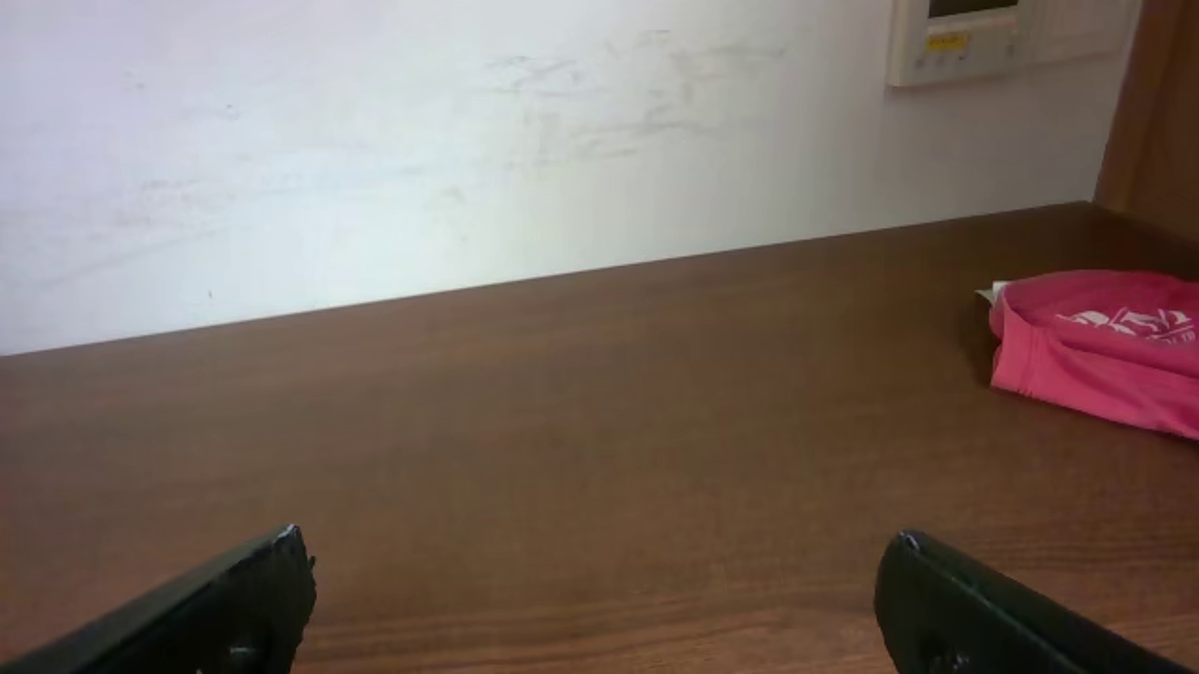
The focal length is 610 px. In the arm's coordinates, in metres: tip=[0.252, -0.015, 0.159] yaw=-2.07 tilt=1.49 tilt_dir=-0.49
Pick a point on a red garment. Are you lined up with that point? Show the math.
Red garment: pixel (1106, 347)
Spot straight below the gripper: below the picture
Gap right in the picture ~ 0.304 m
Gap up in the picture ~ 0.265 m
Picture right, in the arm's axes = (cos(yaw), sin(yaw)) = (cos(-2.07), sin(-2.07)) = (-0.479, -0.878)
Picture up, in the arm's axes = (-sin(yaw), cos(yaw)) = (0.878, -0.479)
Move = gap right * picture right + gap up * picture up = 0.304 * (-0.479, -0.878) + 0.265 * (0.878, -0.479) = (0.087, -0.394) m
Goal = tip + move = (0.252, -0.015) + (0.087, -0.394) = (0.339, -0.409) m
Distance to move = sqrt(0.087**2 + (-0.394)**2) = 0.403 m
Lined up (within 0.02 m)? 0.403 >= 0.02, so no
